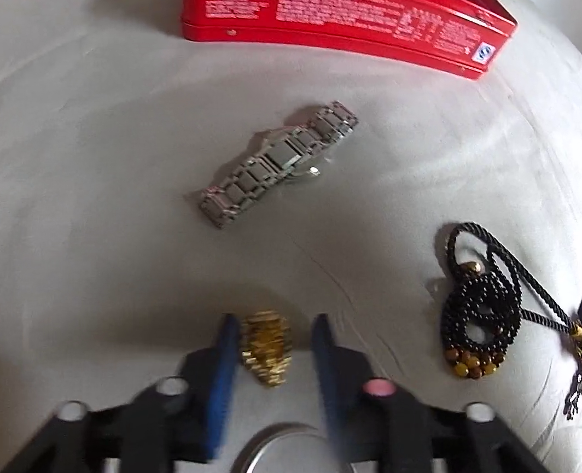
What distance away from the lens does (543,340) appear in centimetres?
14.9

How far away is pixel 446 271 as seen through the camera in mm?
152

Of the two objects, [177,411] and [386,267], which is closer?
[177,411]

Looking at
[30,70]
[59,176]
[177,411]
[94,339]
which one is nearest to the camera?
[177,411]

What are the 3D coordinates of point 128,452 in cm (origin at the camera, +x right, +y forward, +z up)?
(-3.3, 5.2, -4.4)

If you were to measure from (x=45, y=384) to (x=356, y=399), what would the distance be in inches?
4.66

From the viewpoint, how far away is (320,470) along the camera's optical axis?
107mm

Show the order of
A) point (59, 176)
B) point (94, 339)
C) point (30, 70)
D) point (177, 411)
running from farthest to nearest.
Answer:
point (30, 70) > point (59, 176) > point (94, 339) > point (177, 411)

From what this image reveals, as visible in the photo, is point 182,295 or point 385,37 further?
point 385,37

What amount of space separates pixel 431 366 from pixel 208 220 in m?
0.12

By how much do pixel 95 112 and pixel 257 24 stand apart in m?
0.11

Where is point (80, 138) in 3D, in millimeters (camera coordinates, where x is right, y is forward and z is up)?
(-108, 144, 52)

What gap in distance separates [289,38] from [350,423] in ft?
0.71

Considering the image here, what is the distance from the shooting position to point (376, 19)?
18.4cm

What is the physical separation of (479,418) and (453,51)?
0.25m

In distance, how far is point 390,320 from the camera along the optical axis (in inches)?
5.40

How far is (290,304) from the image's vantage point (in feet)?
0.43

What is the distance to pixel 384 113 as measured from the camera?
18.6cm

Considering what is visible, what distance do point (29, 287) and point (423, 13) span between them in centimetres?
27.4

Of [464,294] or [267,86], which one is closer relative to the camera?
[464,294]

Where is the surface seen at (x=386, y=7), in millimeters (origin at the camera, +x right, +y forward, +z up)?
(64, 175, 148)

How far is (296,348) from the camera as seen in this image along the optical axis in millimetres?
126

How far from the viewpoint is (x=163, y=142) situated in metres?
0.15
